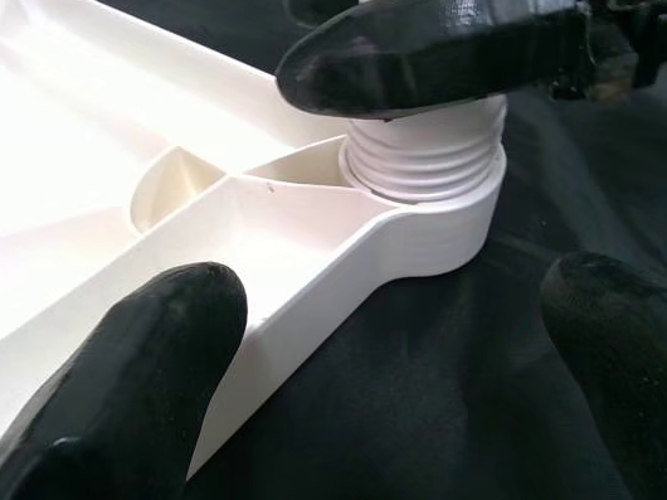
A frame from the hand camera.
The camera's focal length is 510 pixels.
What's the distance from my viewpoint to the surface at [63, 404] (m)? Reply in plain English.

Seen from the camera, the surface at [63, 404] lies at a depth of 0.059 m.

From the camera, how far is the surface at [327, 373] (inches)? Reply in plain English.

The distance from the camera to the surface at [327, 373] is 6.1 in.

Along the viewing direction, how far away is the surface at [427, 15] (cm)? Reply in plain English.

In this image, the depth of the surface at [427, 15] is roughly 9.3 cm.

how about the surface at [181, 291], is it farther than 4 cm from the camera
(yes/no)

Yes

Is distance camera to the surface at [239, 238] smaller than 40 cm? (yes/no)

Yes

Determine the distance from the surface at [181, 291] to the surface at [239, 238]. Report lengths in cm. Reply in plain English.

Straight-line distance, the surface at [181, 291] to the surface at [239, 238]: 9.0 cm.

